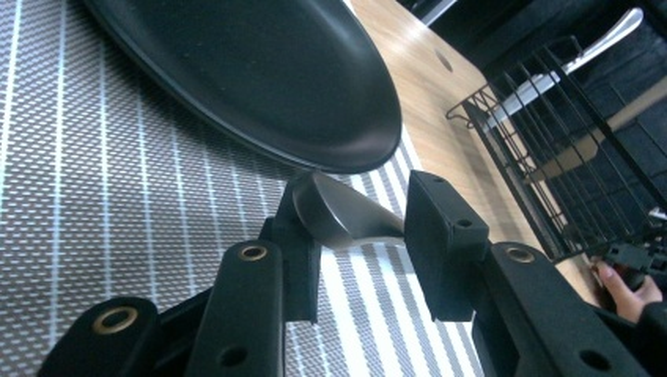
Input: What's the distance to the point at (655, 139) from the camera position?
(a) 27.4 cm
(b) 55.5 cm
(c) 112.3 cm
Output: c
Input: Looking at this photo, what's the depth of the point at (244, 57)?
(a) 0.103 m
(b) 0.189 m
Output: b
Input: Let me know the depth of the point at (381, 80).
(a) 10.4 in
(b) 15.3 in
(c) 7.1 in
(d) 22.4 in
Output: a
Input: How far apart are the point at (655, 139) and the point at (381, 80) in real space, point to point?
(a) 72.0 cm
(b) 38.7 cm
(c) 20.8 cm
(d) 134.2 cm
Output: d
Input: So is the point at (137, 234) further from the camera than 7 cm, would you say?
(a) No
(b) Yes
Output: b
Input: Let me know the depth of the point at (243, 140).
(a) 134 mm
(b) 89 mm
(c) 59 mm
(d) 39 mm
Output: a
